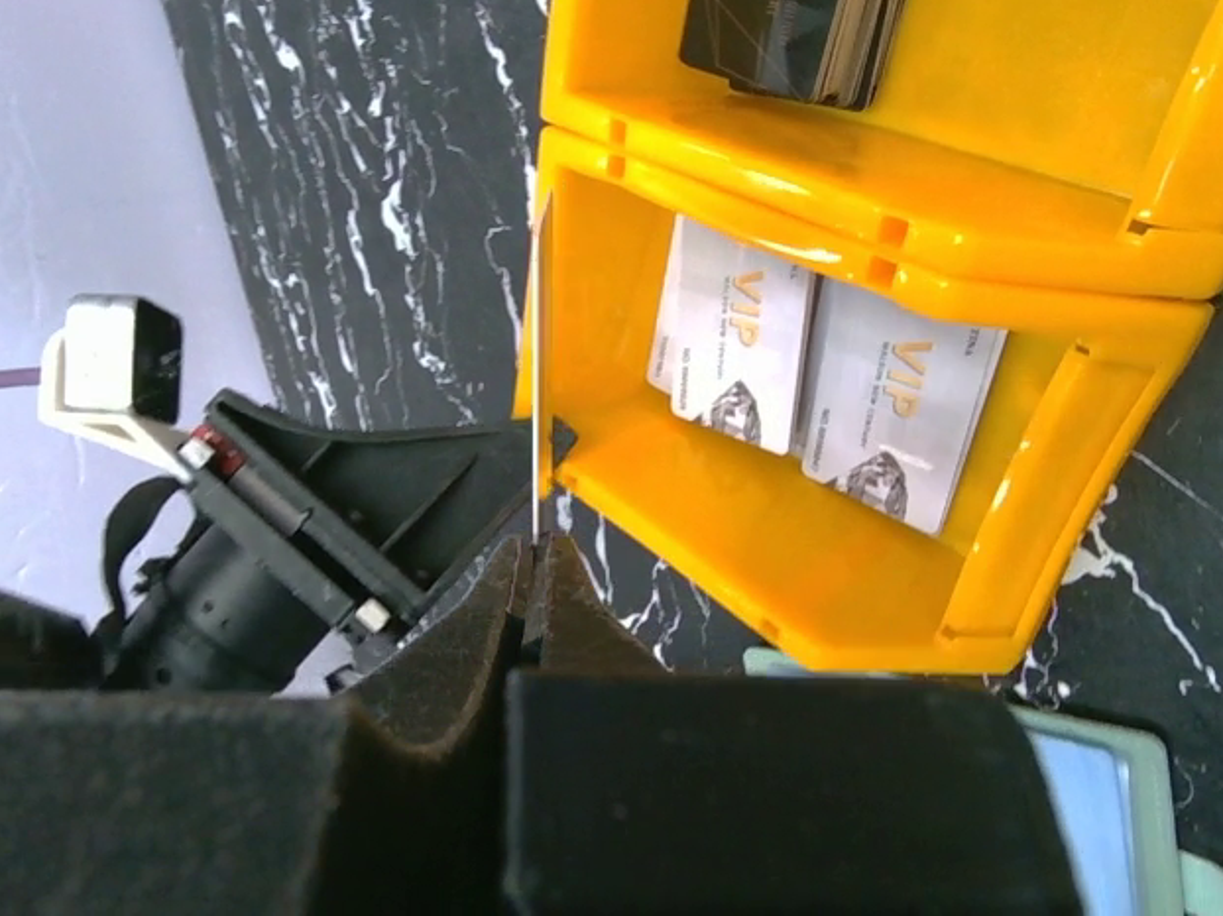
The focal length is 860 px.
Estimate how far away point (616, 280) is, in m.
0.310
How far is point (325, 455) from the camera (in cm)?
28.7
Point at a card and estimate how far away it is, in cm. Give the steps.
Pixel: (899, 370)
Endpoints: (806, 384), (972, 434)
Span in the image = √((972 - 806)² + (434 - 384)²) = 173 px
True span ≈ 5.9 cm
Distance = focal length × true span / span in the image = 860 × 5.9 / 173 = 29.3 cm
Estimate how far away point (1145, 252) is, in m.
0.186
